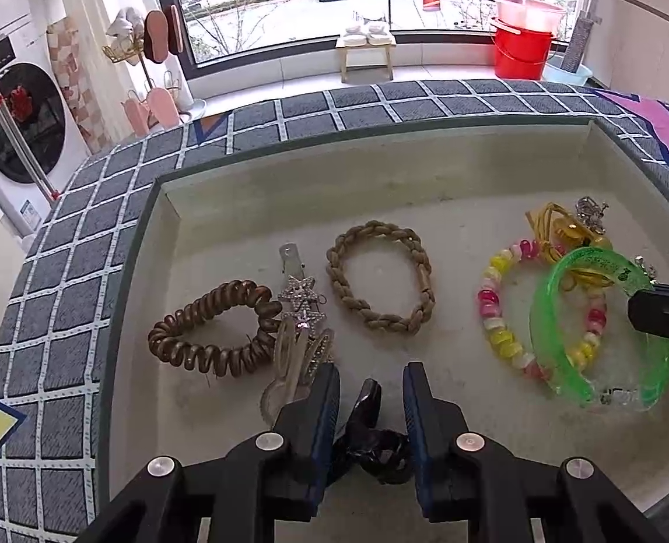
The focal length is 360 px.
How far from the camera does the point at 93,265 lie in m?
0.202

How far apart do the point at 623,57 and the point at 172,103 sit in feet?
7.272

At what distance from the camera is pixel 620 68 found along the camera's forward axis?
1.191m

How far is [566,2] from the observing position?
1286mm

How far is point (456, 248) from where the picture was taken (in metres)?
0.168

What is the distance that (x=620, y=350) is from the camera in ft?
0.399

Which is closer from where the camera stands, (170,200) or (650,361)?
(650,361)

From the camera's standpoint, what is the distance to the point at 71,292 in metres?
0.190

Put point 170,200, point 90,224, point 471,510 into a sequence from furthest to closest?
point 90,224, point 170,200, point 471,510

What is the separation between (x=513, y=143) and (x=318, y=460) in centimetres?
20.5

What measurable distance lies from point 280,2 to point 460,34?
950mm

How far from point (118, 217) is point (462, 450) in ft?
0.851

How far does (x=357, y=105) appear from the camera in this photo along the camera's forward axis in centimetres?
27.5

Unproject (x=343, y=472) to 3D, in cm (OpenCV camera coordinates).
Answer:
(0.2, 6.9, 11.0)

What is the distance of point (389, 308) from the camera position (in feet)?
0.498

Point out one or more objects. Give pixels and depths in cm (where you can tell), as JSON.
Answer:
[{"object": "shallow white tray", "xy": [368, 163], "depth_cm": 19.4}, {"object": "washing machine", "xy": [17, 116]}, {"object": "star hair clip", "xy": [297, 297], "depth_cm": 15.1}, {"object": "black hair clip", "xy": [368, 437], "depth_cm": 10.7}, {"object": "brown braided bracelet", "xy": [379, 277]}, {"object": "brown spiral hair tie", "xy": [210, 332]}]

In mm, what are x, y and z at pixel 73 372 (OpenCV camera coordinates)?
(-145, 53, 154)

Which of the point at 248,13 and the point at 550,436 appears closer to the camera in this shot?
the point at 550,436
